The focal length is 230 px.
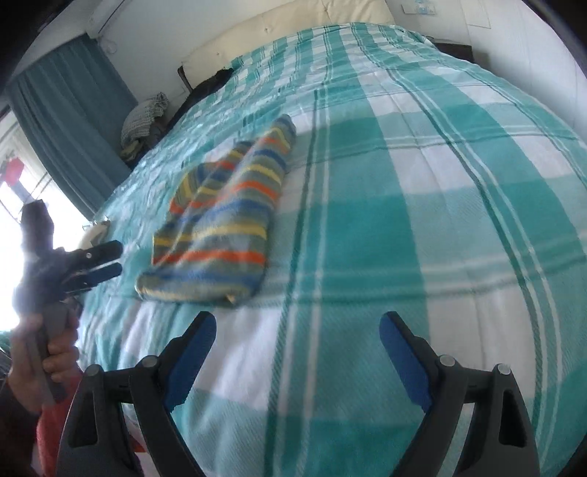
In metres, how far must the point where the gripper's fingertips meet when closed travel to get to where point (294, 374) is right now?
0.041

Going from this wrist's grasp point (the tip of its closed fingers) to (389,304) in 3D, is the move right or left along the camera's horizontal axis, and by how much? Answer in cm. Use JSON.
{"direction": "right", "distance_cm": 5.8}

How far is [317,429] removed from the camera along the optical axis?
0.104 metres

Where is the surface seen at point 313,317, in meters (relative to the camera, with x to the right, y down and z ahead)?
(0.012, 0.044, 0.147)

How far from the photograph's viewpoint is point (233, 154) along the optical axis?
310 mm

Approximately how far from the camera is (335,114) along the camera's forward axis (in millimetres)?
307

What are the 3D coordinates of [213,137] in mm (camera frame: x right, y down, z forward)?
(-200, -276, 470)

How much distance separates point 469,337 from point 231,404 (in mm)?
164

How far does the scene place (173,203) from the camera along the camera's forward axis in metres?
0.289

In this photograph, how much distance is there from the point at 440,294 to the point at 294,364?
105 millimetres

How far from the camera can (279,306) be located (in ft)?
0.533

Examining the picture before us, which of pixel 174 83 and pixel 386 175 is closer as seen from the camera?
pixel 386 175

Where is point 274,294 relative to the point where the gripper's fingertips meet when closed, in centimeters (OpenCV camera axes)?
(-1.8, -0.4, 4.1)

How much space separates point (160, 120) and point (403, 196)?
2.491m

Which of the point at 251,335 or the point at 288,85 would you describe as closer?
the point at 251,335

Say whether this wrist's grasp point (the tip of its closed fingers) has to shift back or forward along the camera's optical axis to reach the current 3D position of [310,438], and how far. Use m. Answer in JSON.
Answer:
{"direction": "back", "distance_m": 0.027}

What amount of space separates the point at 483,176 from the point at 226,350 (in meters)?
0.274

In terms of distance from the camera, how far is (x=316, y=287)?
0.520ft

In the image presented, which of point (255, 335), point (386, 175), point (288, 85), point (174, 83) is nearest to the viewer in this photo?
point (255, 335)

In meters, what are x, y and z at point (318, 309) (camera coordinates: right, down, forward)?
(0.015, 0.039, 0.149)

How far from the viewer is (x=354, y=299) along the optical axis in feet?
0.470

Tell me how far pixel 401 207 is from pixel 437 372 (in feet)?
0.464

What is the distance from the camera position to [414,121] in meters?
0.230

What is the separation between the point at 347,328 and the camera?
135 millimetres

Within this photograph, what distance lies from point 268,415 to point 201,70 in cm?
207.6

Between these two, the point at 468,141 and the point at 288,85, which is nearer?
the point at 468,141

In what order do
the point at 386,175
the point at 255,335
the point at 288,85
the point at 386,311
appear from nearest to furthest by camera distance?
the point at 386,311 → the point at 255,335 → the point at 386,175 → the point at 288,85
